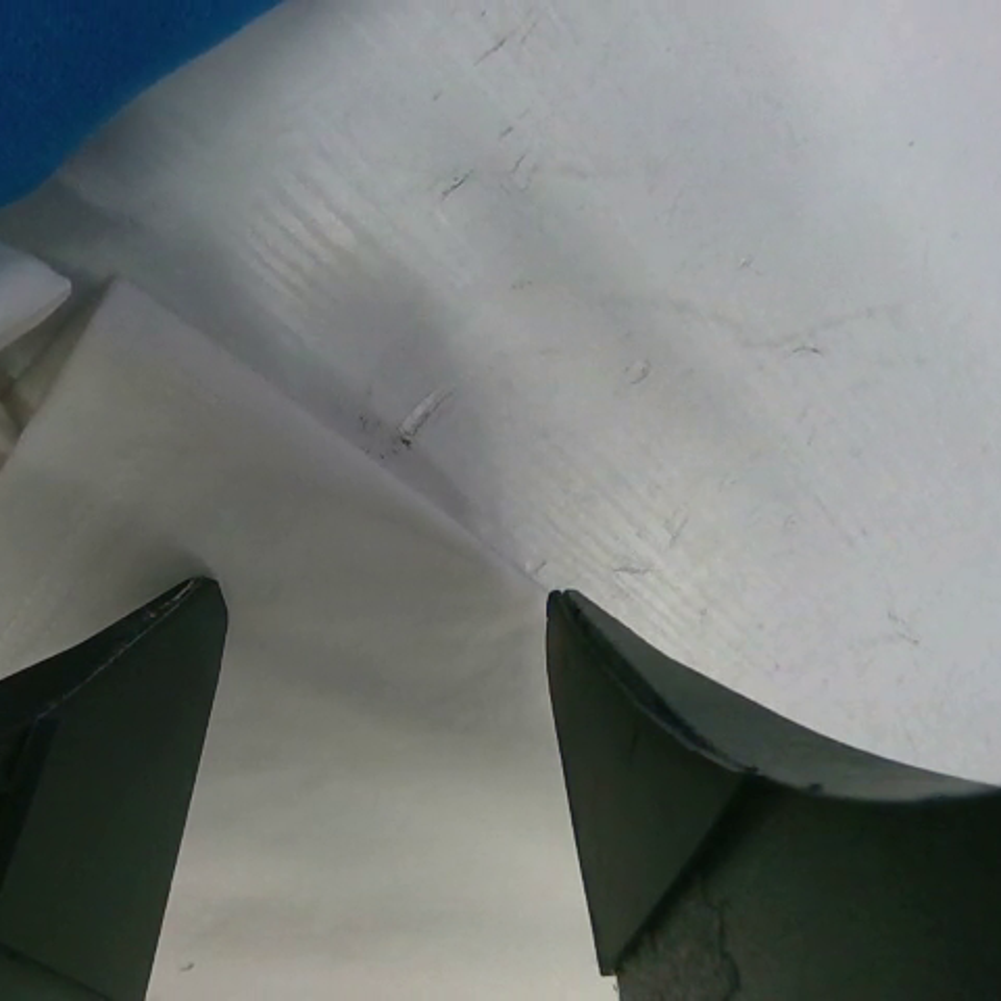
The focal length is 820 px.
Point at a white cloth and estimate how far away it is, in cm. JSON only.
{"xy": [378, 835], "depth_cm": 18.3}
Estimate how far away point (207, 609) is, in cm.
14.1
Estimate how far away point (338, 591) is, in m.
0.160
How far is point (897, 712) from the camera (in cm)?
21.4
